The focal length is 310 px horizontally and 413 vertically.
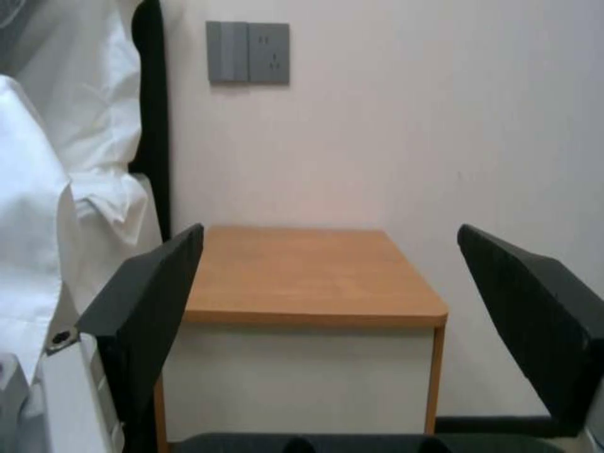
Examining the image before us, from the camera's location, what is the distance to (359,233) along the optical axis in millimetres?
698

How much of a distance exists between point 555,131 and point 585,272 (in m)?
0.28

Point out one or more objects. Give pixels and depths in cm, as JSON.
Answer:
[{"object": "table", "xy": [302, 277], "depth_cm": 47.2}]

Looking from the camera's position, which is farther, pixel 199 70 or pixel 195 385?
pixel 199 70

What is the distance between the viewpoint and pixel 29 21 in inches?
16.49

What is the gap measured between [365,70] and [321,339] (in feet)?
1.51

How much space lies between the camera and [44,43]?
435mm

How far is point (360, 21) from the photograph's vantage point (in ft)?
2.11

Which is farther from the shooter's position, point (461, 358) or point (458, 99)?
point (461, 358)

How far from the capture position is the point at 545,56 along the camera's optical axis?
0.66 metres

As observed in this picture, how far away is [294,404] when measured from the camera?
41.5 cm

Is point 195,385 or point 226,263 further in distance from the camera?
point 226,263

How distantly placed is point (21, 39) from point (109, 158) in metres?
0.15

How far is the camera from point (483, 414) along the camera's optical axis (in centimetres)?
81.8

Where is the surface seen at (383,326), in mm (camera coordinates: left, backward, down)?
(-99, -375, 93)

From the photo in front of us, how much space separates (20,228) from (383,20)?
0.67 metres

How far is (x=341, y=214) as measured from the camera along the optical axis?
717 mm

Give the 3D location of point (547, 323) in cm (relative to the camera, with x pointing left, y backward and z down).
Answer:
(-6.1, -7.6, 1.8)
